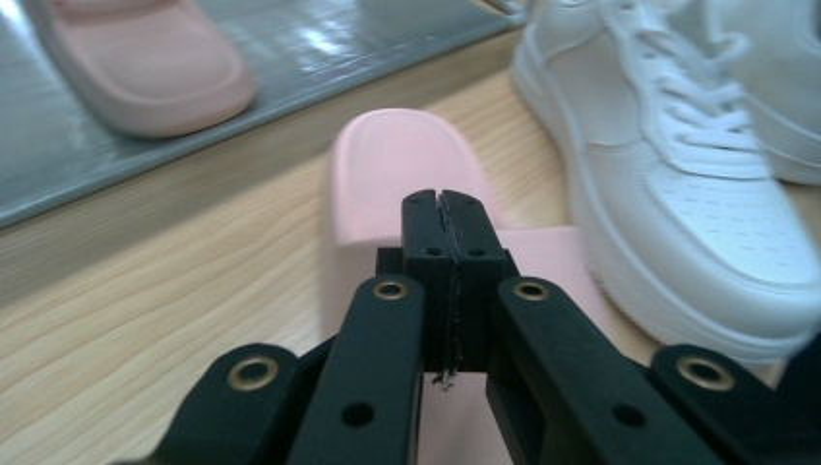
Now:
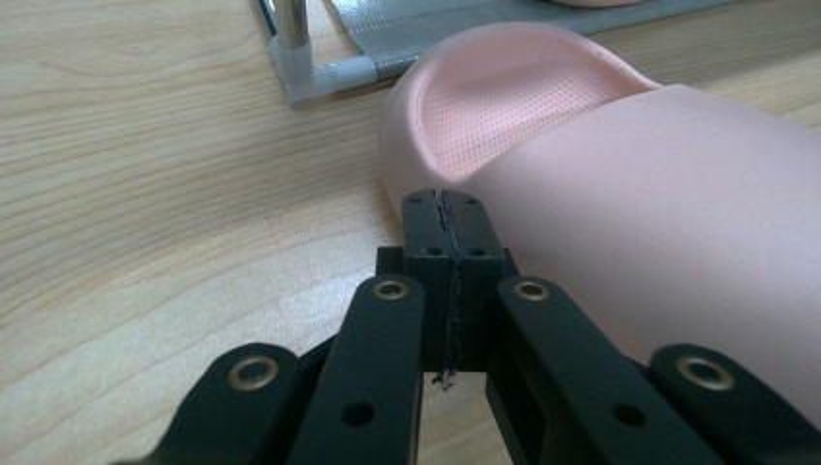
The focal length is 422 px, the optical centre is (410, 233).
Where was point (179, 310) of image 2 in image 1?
out of view
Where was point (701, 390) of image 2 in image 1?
on the gripper
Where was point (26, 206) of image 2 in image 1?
out of view
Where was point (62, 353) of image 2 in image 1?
out of view
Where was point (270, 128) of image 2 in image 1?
out of view
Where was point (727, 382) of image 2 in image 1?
on the gripper
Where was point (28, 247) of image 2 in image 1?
out of view
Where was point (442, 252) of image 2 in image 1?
on the gripper
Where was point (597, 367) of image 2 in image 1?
on the gripper
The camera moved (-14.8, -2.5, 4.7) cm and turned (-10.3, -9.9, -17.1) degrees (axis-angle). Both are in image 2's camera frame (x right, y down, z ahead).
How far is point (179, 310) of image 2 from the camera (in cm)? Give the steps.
In image 1: out of view, so can't triangulate
Estimated depth ≈ 12.5 cm
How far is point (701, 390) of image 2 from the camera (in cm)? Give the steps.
In image 1: it moves with the camera, so can't triangulate
Estimated depth ≈ 5.6 cm
